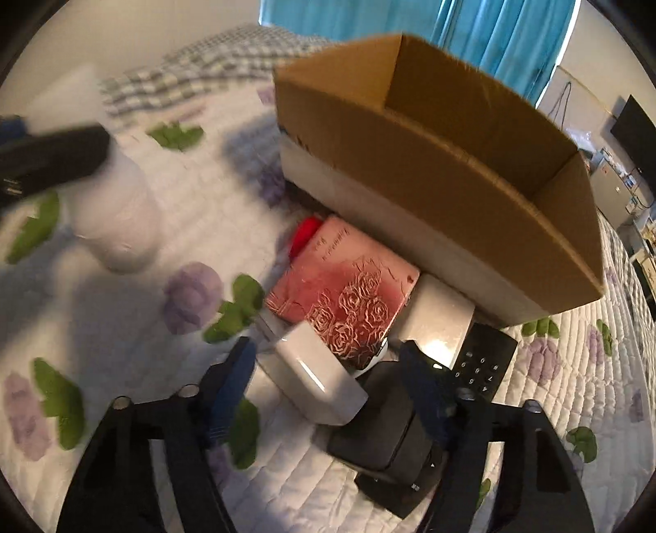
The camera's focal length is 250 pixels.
Depth estimate for the point seen at <441, 318>, please.

approx. 14.8 centimeters

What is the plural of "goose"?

Geese

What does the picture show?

An open cardboard box lies on a quilted floral bedspread beside a pile of small items, including a pink rose-patterned box and some white and black objects, with gripper jaws in the foreground.

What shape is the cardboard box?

It is a rectangular box with an open top.

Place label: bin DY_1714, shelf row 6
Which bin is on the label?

DY_1714

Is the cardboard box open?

Yes, it's open.

